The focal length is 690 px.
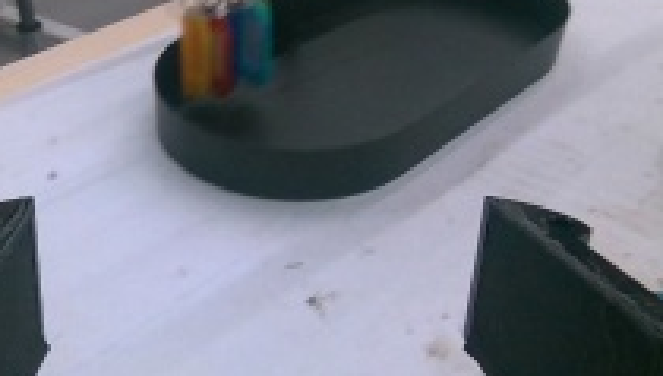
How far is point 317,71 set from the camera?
0.444m

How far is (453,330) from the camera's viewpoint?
0.916ft

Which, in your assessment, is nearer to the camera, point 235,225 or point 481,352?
point 481,352

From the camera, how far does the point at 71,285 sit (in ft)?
0.905

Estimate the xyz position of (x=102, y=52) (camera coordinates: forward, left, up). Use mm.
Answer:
(489, 168, 100)

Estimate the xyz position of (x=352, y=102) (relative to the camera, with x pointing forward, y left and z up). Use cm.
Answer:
(41.4, -1.0, 4.9)

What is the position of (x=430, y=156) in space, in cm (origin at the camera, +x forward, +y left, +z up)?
(37.6, -4.9, 1.6)

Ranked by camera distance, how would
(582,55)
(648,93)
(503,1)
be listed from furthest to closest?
(503,1) > (582,55) > (648,93)

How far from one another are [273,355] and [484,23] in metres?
0.338

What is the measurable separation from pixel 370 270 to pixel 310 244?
0.096 ft

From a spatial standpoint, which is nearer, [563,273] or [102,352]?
[563,273]

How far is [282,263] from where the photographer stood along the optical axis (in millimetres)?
299

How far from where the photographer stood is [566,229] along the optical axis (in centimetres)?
10.2

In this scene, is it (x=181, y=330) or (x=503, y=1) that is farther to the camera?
(x=503, y=1)

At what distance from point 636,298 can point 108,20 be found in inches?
81.98

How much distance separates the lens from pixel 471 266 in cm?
31.0

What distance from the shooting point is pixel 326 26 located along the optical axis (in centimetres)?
49.3

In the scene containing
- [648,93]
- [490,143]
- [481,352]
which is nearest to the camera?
[481,352]

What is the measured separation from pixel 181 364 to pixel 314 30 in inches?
11.69

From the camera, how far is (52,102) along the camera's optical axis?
393 mm

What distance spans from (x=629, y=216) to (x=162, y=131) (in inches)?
8.99

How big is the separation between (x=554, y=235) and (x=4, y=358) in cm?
7.4

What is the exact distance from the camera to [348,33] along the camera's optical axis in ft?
1.605
